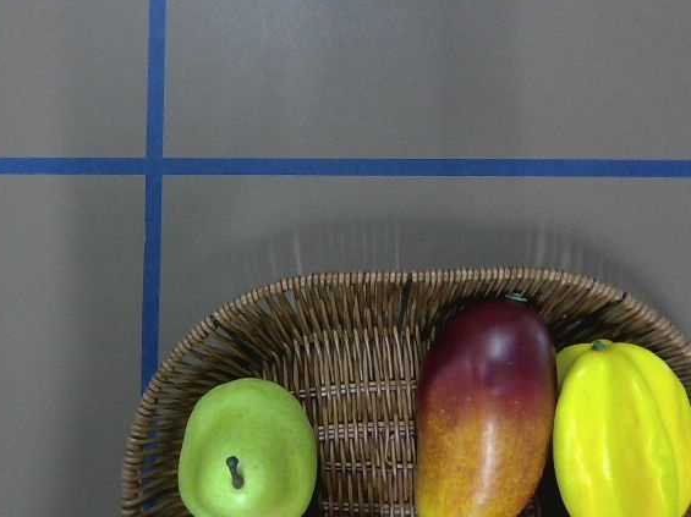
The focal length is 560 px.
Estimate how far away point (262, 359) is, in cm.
31.8
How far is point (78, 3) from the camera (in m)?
0.34
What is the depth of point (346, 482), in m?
0.32
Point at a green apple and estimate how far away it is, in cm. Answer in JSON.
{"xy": [246, 465], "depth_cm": 23.4}
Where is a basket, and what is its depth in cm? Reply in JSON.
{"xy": [341, 339], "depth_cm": 31.8}
